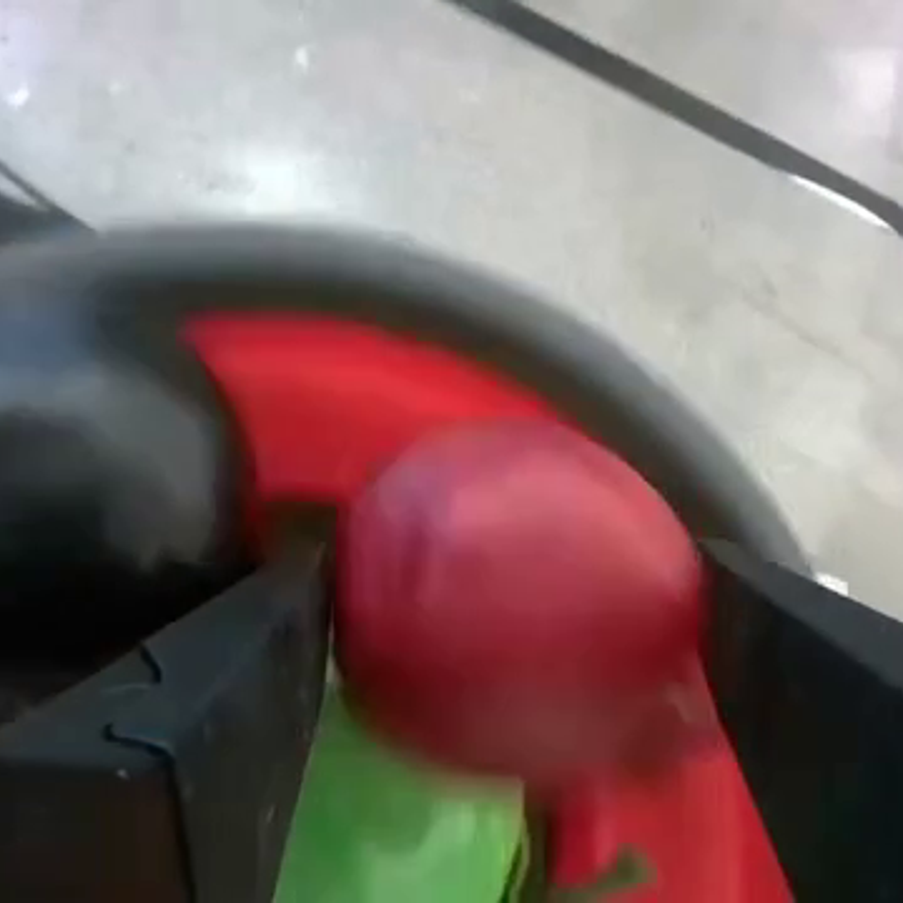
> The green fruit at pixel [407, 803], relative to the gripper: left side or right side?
From the hand's current position, the green fruit at pixel [407, 803] is to the left.
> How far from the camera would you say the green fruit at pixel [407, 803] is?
The green fruit at pixel [407, 803] sits 0.117 meters from the camera.
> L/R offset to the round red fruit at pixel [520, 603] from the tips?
To line the gripper up with the round red fruit at pixel [520, 603], it needs to move 0.003 meters to the left.
